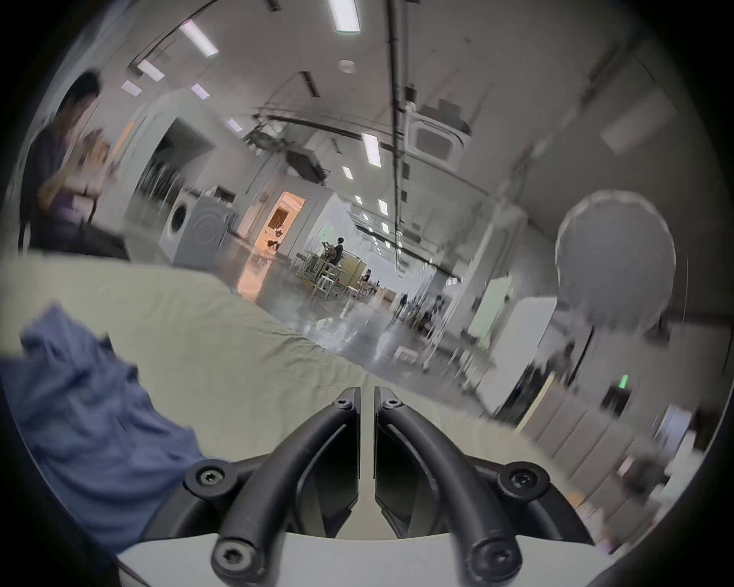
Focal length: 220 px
- Give me the range from the camera to pixel <460, 323>.
- 5.48 m
- What is the depth value of pixel <397, 353>?
- 3.17 m
- I'd like the distance from the camera to pixel <306, 190>.
- 6.66 m
- How much distance separates the camera from pixel <366, 350>?
- 2.93 m
